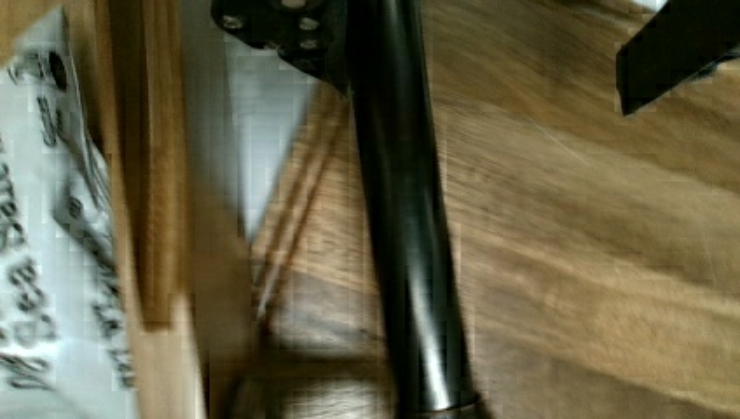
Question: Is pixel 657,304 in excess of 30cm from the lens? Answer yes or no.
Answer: no

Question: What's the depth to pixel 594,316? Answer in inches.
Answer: 8.4in

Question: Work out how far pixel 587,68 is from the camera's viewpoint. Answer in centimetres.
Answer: 22.2cm

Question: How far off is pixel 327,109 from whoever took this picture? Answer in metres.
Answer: 0.208m

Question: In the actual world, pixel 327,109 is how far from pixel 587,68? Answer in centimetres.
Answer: 10.8cm

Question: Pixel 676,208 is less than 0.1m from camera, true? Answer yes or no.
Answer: no

